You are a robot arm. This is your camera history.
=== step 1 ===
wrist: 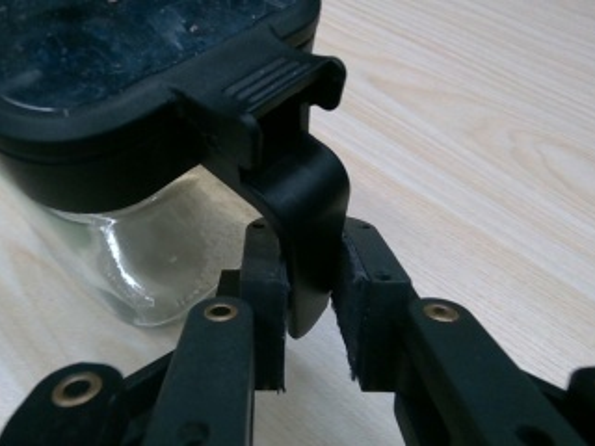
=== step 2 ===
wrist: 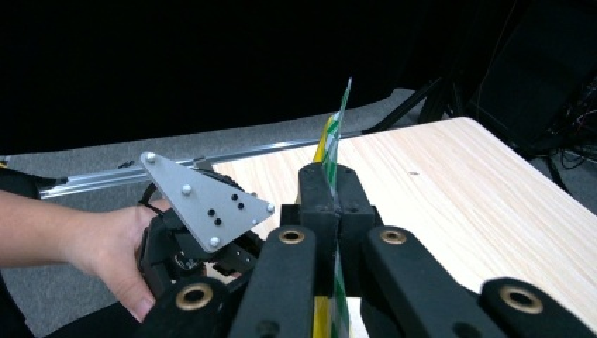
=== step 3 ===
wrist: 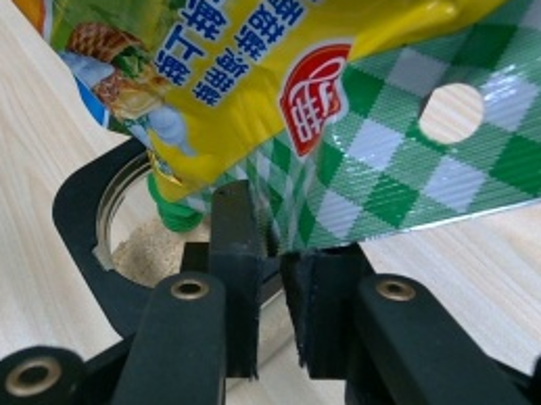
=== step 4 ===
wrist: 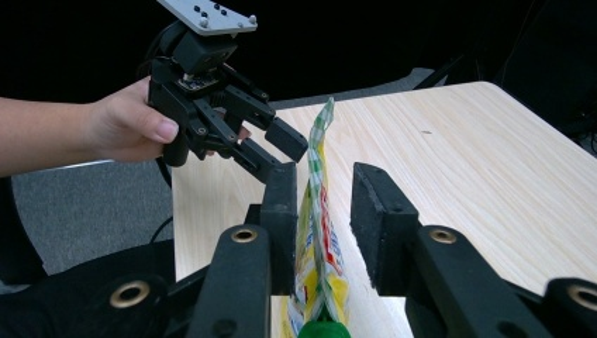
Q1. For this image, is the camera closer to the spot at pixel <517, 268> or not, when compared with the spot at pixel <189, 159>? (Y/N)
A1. Y.

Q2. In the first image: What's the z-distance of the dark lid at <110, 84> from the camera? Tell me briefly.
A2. 6 centimetres from the camera.

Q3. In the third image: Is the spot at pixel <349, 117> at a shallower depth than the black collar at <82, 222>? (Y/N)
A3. Y.

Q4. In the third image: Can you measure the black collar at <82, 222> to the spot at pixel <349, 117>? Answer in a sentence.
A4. The distance is about 10 centimetres.

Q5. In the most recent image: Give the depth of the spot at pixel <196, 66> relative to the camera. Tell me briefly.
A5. 24 centimetres or so.

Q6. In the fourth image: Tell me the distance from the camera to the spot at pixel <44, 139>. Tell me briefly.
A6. Somewhere near 29 centimetres.

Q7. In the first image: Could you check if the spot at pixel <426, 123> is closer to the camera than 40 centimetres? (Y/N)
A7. Y.

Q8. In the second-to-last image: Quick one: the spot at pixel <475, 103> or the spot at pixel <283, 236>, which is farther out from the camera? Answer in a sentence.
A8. That would be the spot at pixel <475, 103>.

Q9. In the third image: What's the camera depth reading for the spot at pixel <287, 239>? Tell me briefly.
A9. Roughly 9 centimetres.

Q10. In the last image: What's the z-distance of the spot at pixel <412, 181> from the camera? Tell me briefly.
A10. Roughly 41 centimetres from the viewpoint.

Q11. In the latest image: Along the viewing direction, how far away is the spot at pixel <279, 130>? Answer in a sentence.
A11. I'd estimate 27 centimetres.

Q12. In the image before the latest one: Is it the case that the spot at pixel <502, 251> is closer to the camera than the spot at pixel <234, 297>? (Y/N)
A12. N.

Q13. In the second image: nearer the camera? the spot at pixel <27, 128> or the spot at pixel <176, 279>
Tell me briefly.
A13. The spot at pixel <176, 279>, I think.

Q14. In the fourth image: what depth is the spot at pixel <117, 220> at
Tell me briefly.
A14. Roughly 106 centimetres from the viewpoint.

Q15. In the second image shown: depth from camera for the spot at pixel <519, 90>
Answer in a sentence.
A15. It's roughly 134 centimetres from the lens.

